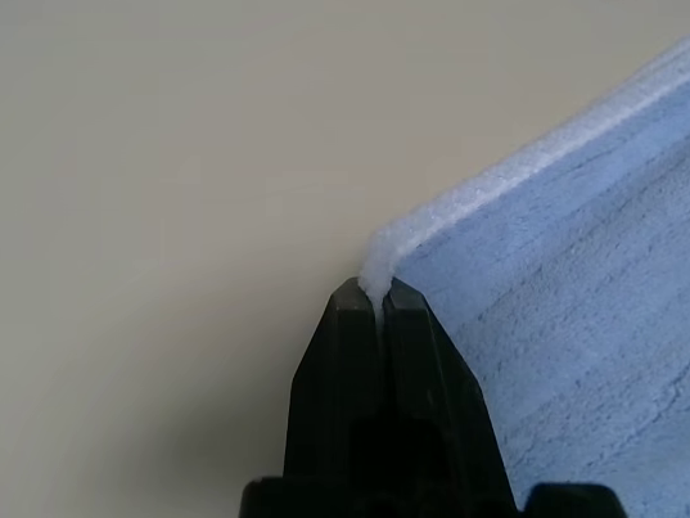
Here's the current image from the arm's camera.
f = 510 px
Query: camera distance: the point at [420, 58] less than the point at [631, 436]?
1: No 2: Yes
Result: 1: No
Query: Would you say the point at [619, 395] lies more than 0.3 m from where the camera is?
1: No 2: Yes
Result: 1: No
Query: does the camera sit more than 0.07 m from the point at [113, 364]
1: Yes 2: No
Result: 1: Yes
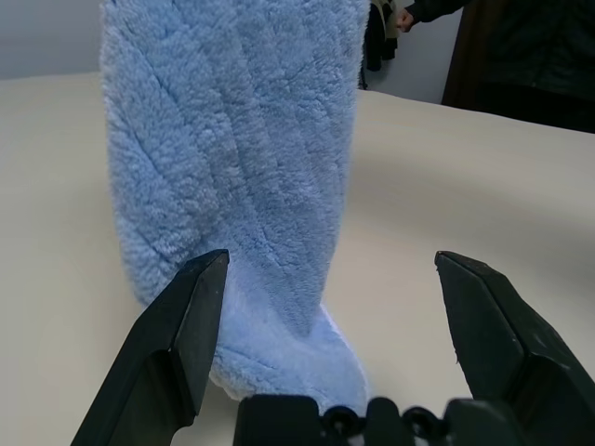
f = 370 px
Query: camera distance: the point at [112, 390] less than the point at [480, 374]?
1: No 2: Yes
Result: 2: Yes
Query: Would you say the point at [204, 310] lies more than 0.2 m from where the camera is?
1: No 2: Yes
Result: 1: No
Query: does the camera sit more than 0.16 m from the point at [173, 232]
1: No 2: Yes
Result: 1: No
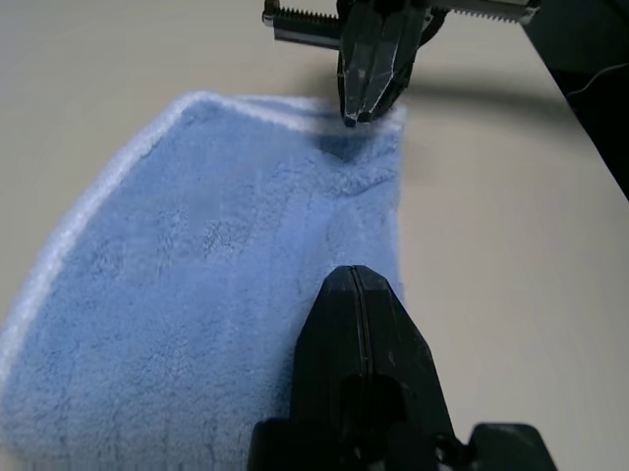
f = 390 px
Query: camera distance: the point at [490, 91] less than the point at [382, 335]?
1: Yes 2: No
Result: 2: No
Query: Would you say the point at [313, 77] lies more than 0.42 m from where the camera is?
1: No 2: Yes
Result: 1: No
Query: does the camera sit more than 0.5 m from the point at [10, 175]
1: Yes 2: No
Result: 2: No
